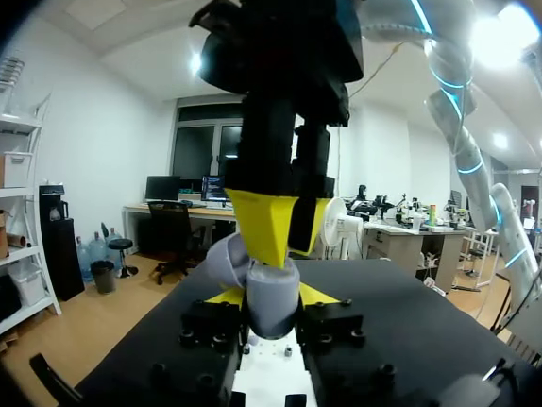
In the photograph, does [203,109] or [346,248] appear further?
[203,109]

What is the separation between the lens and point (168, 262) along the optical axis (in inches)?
78.99

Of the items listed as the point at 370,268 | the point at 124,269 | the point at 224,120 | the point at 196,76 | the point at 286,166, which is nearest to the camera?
the point at 286,166

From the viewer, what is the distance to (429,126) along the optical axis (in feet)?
8.26

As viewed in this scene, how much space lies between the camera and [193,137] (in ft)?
10.10

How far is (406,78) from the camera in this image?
5.451ft

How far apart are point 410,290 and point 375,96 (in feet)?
9.52

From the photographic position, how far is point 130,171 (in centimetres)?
228.4

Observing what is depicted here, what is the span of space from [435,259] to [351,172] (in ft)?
5.96

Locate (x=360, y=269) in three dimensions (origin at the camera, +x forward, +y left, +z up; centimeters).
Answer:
(57.5, -29.1, -21.3)

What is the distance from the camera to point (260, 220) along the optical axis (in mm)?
84

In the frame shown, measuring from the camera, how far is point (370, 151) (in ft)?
8.45

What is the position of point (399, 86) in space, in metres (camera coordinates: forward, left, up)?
(1.873, -1.693, 1.563)

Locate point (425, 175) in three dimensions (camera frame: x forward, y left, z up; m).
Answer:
(2.519, -2.530, 0.487)

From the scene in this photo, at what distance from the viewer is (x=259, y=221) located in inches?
3.32

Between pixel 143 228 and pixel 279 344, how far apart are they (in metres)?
3.08

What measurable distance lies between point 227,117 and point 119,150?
1.77 m

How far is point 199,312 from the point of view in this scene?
2.84 inches

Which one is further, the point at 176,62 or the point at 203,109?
the point at 203,109

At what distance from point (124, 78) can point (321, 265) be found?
3.08m

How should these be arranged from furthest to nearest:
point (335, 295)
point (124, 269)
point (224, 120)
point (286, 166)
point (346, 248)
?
point (224, 120), point (124, 269), point (346, 248), point (335, 295), point (286, 166)

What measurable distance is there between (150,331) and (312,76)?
1.244ft

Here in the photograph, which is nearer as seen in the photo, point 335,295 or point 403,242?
point 335,295
